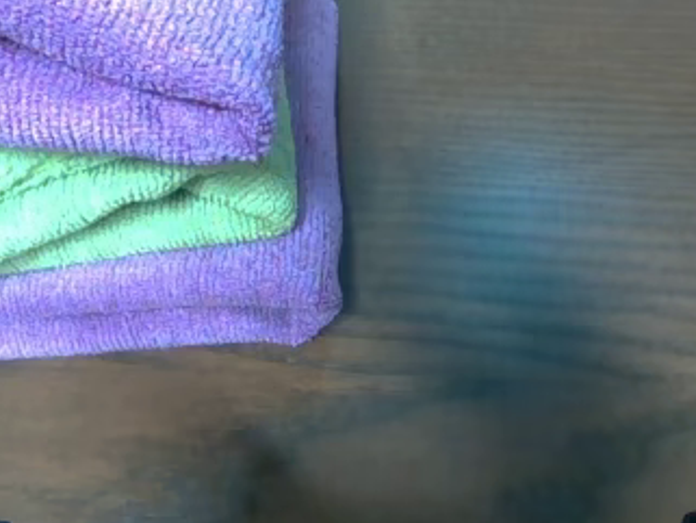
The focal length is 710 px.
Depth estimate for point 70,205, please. 15.5 cm
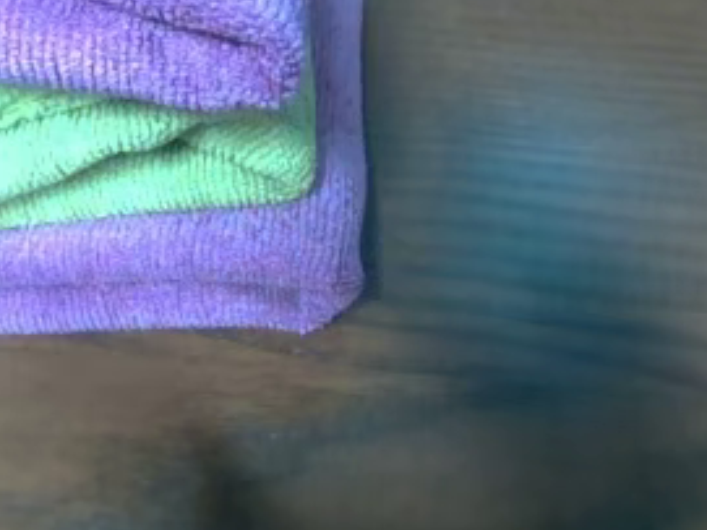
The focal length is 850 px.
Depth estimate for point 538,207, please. 21.1 cm
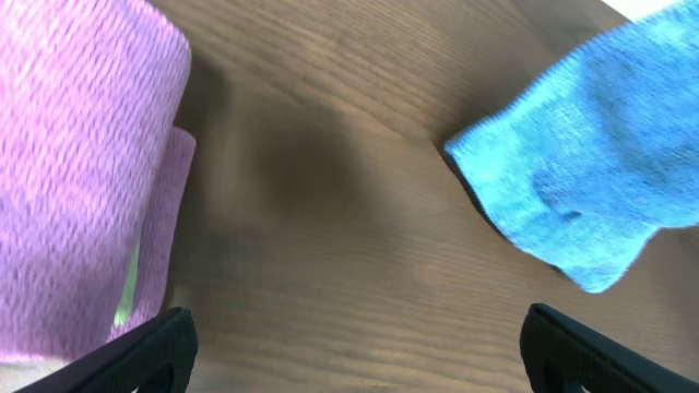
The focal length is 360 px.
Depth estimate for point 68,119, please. 10.6 cm
